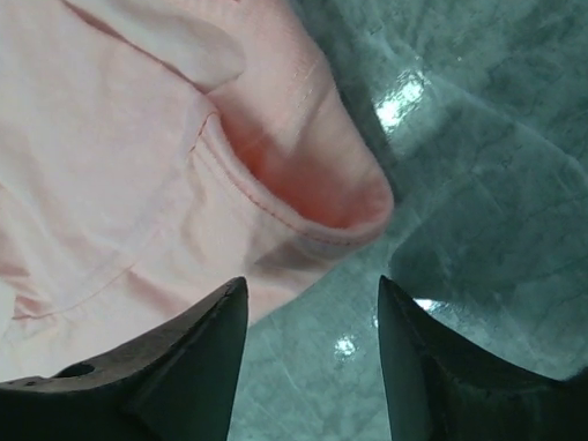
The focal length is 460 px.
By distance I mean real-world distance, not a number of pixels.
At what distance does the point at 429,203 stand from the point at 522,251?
1.13 inches

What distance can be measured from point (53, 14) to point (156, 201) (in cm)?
7.8

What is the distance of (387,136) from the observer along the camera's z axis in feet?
0.422

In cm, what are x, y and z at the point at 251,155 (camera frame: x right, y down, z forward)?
(-1.3, -2.0, 14.4)

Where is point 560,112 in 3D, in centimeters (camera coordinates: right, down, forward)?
(6.3, -2.6, 10.3)

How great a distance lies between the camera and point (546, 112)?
105 millimetres

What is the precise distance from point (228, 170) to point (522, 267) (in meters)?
0.089

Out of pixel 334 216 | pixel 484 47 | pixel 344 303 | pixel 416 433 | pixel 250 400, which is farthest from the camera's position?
pixel 250 400

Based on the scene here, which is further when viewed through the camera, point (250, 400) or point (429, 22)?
point (250, 400)

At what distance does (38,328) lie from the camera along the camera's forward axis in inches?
11.65

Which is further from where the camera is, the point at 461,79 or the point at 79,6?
the point at 79,6

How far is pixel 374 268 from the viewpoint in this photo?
0.489ft

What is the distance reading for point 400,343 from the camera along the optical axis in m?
0.098

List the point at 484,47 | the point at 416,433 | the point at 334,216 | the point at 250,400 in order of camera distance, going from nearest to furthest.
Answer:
the point at 416,433
the point at 484,47
the point at 334,216
the point at 250,400

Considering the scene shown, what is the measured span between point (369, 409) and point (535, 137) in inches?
4.83

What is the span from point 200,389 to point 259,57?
0.092 metres

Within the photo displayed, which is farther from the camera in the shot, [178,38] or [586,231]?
[178,38]

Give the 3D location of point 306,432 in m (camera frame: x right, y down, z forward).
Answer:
(0.006, 0.098, 0.206)

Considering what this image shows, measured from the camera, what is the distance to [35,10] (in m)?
0.183

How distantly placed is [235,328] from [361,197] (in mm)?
53

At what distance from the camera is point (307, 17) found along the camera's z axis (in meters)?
0.127

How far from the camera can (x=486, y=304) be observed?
0.435 feet

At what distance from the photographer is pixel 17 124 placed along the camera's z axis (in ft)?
0.712
